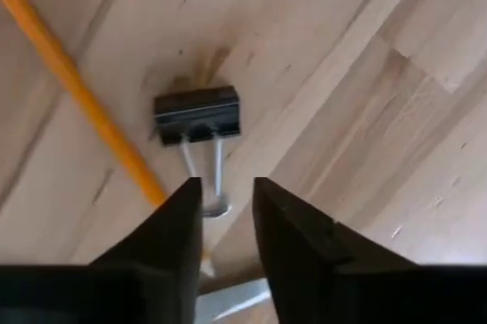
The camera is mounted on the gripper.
For a straight-on approach to the black binder clip, what lateral and vertical repositioning does the gripper need first?
1.2 cm left and 1.3 cm up to line up with the black binder clip.
The black binder clip: how far in front of the fingers, along the direction the hand points?
Estimated 3.6 cm.
